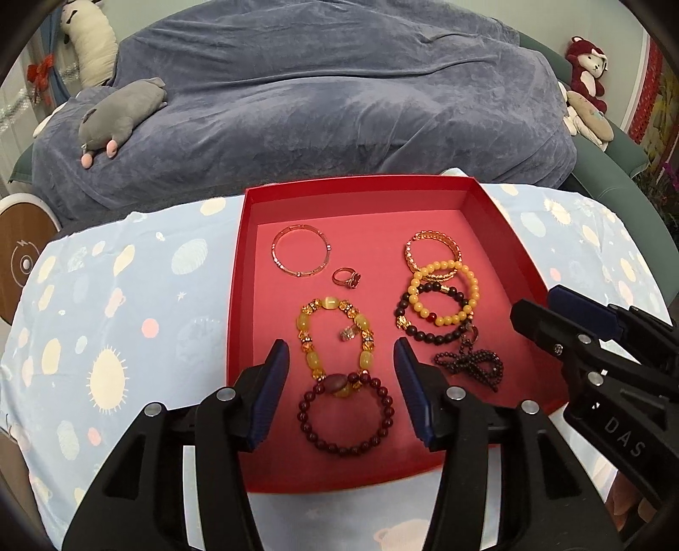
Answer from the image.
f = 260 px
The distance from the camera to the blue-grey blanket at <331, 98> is 63.1 cm.
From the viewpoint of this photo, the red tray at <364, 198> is 25.7 cm away.
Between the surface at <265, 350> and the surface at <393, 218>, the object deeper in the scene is the surface at <393, 218>.
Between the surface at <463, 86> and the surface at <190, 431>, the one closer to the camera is the surface at <190, 431>.
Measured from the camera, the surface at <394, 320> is 20.5 cm away.
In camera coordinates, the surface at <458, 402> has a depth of 6.9 cm.
